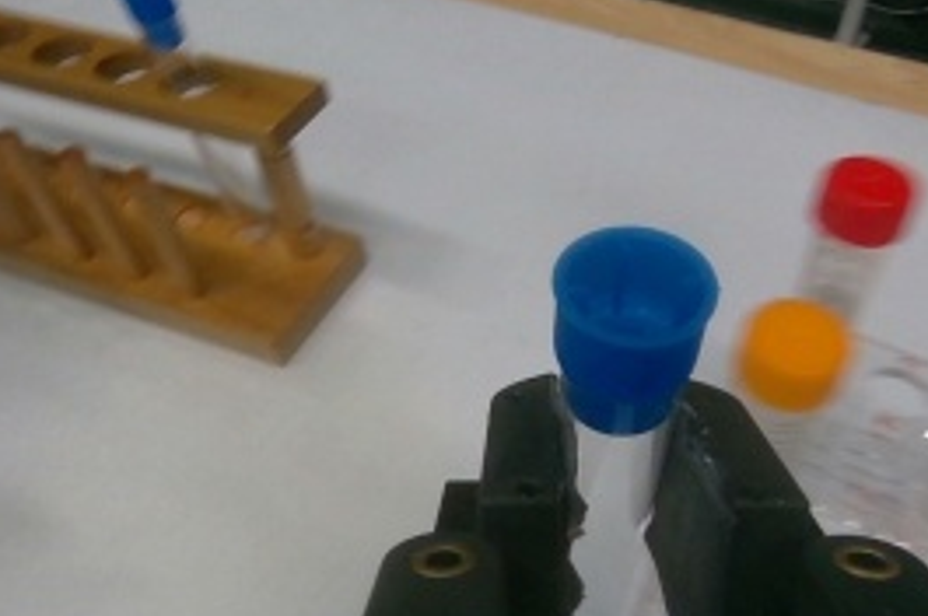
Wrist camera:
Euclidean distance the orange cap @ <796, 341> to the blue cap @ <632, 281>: 8 cm
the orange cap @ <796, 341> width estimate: 2 cm
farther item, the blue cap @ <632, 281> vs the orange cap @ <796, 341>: the orange cap
